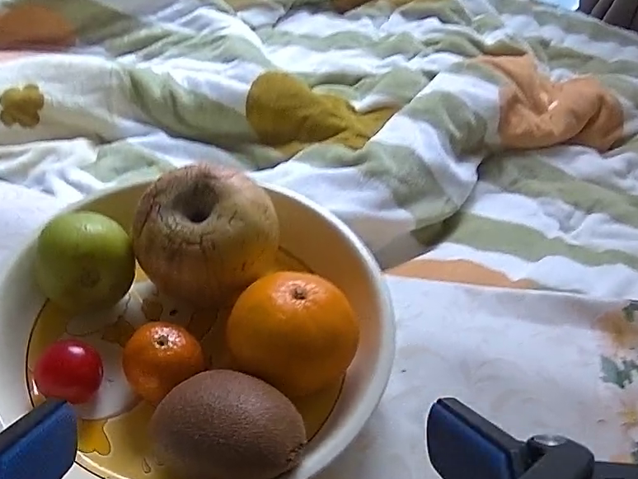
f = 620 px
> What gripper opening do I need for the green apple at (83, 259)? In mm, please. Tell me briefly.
Width-wise, the green apple at (83, 259) comes in at 54 mm.
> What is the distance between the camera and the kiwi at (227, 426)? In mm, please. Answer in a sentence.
The distance from the camera to the kiwi at (227, 426) is 227 mm.
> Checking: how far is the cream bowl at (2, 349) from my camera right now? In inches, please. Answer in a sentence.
Looking through the camera, the cream bowl at (2, 349) is about 11.0 in away.
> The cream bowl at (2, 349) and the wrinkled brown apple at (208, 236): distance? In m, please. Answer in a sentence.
Measured point to point, the cream bowl at (2, 349) and the wrinkled brown apple at (208, 236) are 0.115 m apart.
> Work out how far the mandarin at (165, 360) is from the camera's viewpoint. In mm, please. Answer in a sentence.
In camera coordinates, the mandarin at (165, 360) has a depth of 263 mm.
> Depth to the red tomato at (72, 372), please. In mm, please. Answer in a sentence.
The z-distance from the camera to the red tomato at (72, 372) is 266 mm.
